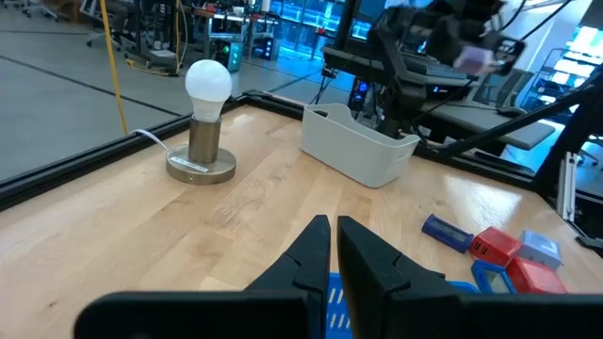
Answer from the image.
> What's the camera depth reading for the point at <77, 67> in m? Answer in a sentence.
The z-distance from the camera to the point at <77, 67> is 3.51 m.
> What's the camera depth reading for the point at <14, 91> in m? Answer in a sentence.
The z-distance from the camera to the point at <14, 91> is 2.56 m.
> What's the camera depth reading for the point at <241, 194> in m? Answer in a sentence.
The z-distance from the camera to the point at <241, 194> is 0.41 m.
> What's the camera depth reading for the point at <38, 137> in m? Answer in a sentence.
The z-distance from the camera to the point at <38, 137> is 2.03 m.
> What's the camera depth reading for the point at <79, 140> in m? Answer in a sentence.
The z-distance from the camera to the point at <79, 140> is 2.11 m.
